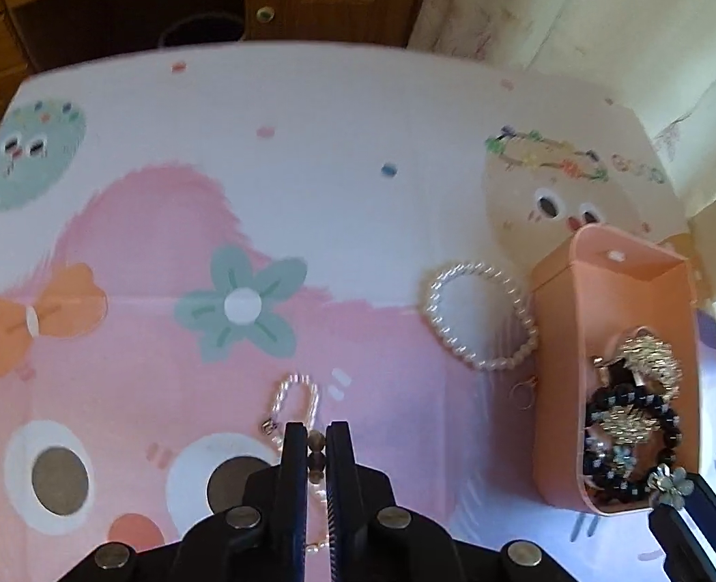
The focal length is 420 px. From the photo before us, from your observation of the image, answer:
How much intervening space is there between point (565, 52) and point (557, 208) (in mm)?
220

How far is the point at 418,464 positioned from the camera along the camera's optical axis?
0.216 metres

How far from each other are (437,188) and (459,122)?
7.6 centimetres

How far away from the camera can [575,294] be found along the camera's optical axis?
21.8cm

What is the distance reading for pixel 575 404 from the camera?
200 millimetres

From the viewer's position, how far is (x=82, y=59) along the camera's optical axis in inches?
30.96

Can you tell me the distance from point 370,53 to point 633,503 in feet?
1.311

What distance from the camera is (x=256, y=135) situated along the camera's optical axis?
27.7 centimetres

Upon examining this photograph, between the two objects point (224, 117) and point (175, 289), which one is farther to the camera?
point (224, 117)

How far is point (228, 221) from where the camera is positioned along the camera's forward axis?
24.9 cm

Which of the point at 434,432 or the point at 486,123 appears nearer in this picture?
the point at 434,432

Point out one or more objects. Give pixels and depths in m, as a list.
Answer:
- cartoon bedsheet (173,195): 0.250 m

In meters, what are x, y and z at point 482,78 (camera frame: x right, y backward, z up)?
(0.120, -0.345, 0.198)

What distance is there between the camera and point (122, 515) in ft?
0.580

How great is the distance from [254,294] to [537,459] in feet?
0.642

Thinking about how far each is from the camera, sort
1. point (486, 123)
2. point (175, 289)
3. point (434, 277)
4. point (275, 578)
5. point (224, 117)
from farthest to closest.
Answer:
point (486, 123), point (224, 117), point (434, 277), point (175, 289), point (275, 578)

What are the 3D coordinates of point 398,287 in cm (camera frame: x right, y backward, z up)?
(2.4, -25.2, 0.2)

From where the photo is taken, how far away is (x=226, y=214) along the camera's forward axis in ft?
0.823
